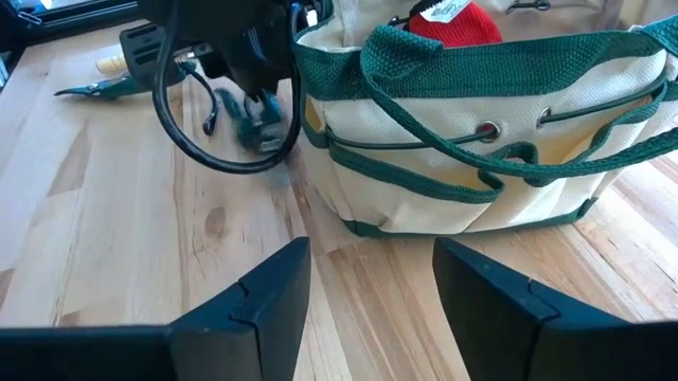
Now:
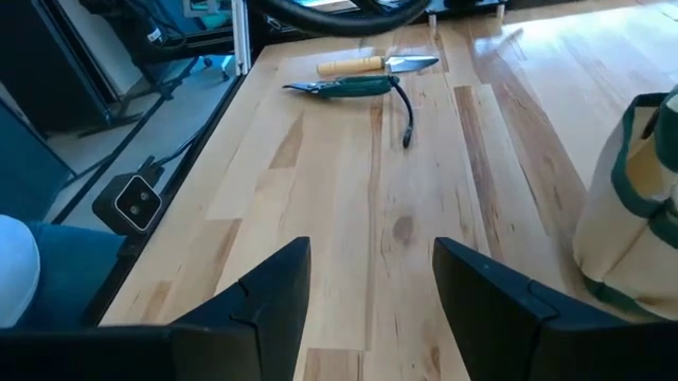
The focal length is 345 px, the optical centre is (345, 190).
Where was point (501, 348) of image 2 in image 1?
on the gripper
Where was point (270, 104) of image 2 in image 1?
[42, 118]
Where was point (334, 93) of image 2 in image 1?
[121, 92]
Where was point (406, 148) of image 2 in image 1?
[210, 135]
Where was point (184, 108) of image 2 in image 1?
out of view
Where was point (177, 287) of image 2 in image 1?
out of view
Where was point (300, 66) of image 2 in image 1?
[75, 66]
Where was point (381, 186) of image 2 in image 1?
[188, 183]
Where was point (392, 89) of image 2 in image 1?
[188, 76]
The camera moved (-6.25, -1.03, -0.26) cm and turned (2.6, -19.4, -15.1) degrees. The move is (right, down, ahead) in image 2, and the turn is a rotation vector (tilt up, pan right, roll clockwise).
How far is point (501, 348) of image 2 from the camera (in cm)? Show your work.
Match in image 1: it moves with the camera, so can't triangulate
Depth ≈ 7.0 cm
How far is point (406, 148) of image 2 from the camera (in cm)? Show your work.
Match in image 1: (210, 135)
Lens distortion: small
Without the rotation = (210, 135) rotated by (-2.6, 19.4, 15.1) degrees = (348, 138)
Parallax in x = 348 - 406 = -58 px
Pixels from centre = 348 - 345 = 3 px
Depth = (focal length × move right - pixels from centre × move ahead) / parallax = (345 × (-6.25) - 3 × (-0.26)) / (-58) = (-2156.25 - (-0.78)) / (-58) = -2155.47 / (-58) = 37.2 cm
